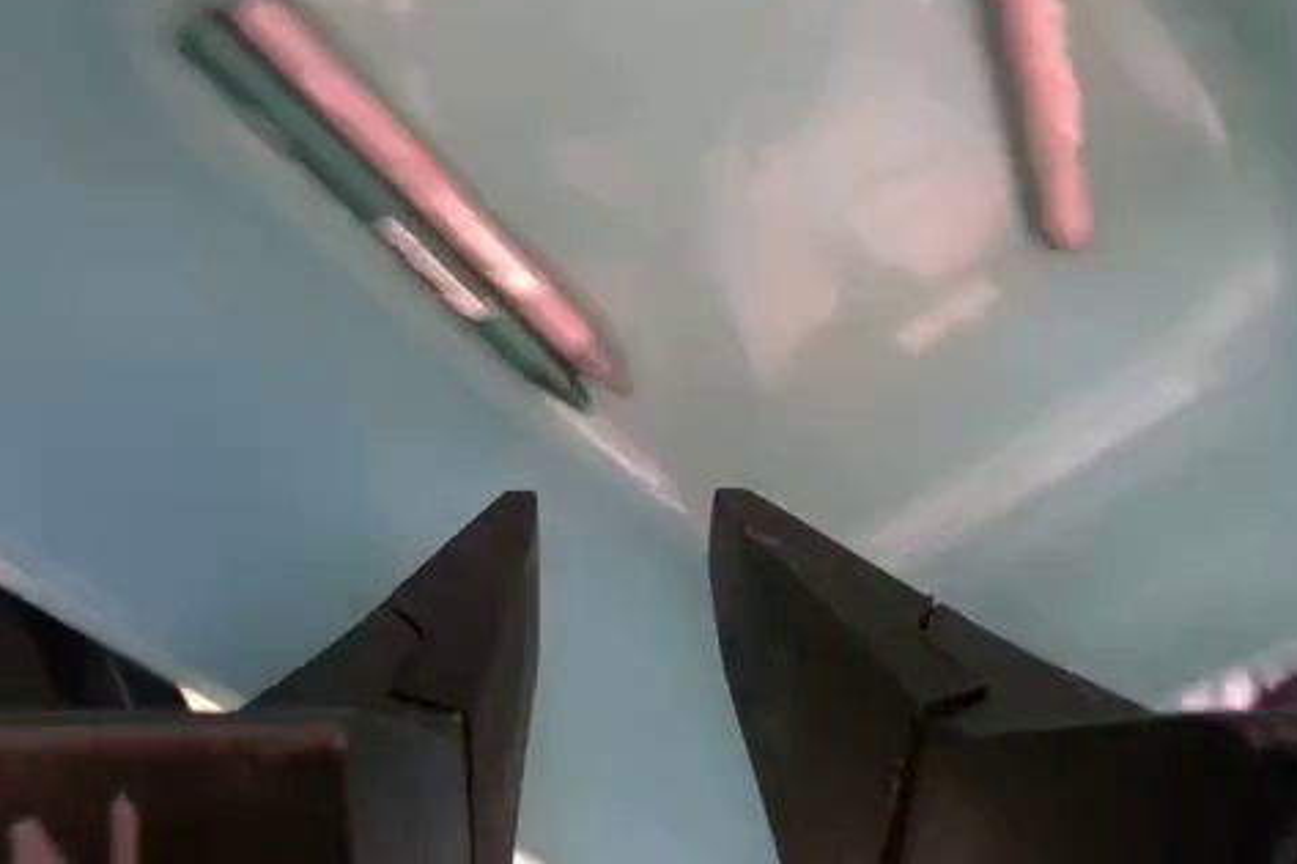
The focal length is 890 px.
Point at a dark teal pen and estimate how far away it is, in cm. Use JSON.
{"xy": [209, 42], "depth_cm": 13.1}
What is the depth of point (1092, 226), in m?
0.152
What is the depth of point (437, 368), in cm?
15.3
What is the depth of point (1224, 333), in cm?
15.8
